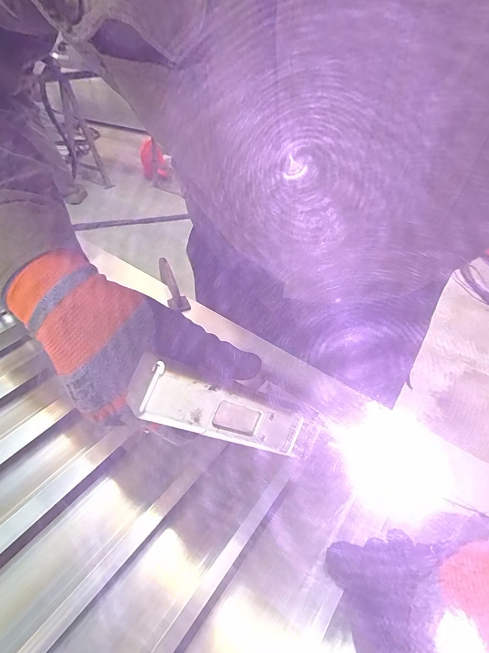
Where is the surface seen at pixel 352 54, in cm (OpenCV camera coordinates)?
(5.4, -13.5, 16.8)

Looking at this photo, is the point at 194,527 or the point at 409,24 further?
the point at 194,527

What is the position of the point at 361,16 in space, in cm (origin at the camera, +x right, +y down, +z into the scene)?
(5.3, -14.1, 15.4)

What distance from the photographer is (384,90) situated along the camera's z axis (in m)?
0.178

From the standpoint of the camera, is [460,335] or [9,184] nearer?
[9,184]

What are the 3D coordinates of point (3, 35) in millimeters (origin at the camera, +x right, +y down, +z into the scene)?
(-162, -195, 226)

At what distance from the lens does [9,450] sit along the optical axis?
1.092 ft

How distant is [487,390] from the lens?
138.3 centimetres

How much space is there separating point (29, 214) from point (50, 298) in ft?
0.215

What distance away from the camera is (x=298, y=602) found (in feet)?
0.823

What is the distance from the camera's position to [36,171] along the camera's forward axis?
0.258m

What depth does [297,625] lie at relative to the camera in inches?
9.46

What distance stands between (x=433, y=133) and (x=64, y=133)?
0.282m

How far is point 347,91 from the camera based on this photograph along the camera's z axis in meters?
0.184

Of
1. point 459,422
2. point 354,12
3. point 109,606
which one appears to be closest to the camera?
point 354,12

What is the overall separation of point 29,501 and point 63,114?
328mm

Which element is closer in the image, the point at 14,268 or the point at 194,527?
the point at 14,268

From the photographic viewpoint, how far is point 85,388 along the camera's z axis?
22.6 cm

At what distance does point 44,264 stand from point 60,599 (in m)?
0.238

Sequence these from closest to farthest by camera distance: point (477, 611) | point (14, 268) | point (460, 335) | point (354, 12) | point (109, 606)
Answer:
point (354, 12) < point (477, 611) < point (14, 268) < point (109, 606) < point (460, 335)

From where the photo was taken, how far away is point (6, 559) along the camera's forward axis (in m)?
0.281

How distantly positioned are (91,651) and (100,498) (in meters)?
0.105

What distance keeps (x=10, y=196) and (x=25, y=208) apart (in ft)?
0.036
